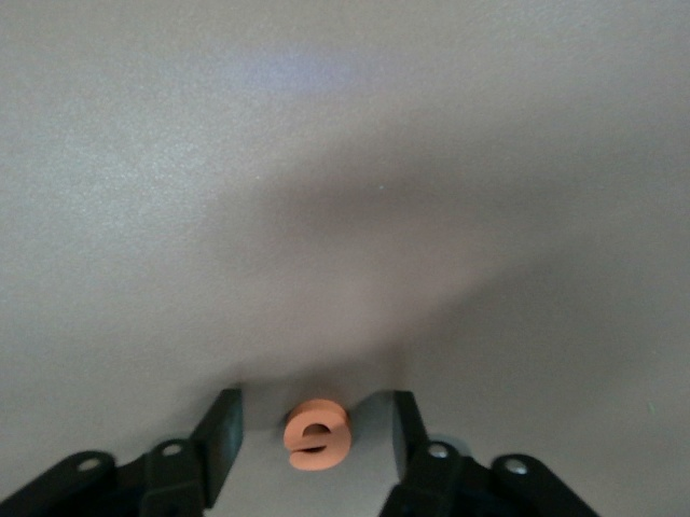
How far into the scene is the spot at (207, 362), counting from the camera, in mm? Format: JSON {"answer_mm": 156}
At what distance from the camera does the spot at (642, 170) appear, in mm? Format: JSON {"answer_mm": 147}
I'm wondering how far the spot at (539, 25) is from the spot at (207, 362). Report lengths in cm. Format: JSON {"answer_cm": 16.5}
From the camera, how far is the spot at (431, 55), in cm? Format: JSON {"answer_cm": 13.7}
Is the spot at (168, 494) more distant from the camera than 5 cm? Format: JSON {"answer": true}
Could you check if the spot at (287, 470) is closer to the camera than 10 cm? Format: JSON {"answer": false}
